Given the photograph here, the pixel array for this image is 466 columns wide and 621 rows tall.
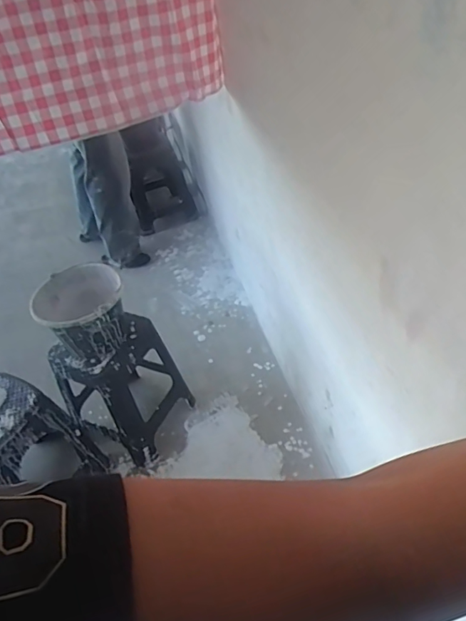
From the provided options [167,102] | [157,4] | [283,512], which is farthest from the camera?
[167,102]

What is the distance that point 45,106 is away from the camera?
1303 millimetres

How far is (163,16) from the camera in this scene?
1.204m

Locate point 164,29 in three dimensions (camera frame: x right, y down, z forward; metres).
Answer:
(-0.171, -0.697, 1.241)

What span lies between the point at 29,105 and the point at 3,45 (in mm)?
141

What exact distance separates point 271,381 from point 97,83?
123.2 cm

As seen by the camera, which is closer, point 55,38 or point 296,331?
point 55,38

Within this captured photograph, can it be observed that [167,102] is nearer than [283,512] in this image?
No

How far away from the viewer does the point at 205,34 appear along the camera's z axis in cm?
132.2

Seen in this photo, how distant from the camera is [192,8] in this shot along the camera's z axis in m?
1.281

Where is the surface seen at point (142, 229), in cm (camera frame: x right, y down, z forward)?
(-51.3, -45.8, 284.1)

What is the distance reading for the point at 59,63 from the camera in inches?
51.08

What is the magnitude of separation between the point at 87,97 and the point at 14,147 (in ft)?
0.774

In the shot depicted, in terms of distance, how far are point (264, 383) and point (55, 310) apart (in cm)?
85.5

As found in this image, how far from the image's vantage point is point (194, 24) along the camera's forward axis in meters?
1.273

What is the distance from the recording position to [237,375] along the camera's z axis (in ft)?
6.715

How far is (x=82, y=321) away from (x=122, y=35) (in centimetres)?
76.4

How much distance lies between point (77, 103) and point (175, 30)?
322 mm

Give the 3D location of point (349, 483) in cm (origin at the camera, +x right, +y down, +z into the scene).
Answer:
(5.6, 8.4, 24.0)

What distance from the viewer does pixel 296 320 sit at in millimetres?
2121

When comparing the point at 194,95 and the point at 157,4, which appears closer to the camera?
the point at 157,4

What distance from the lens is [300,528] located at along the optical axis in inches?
9.33

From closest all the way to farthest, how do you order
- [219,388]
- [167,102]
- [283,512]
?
[283,512]
[167,102]
[219,388]
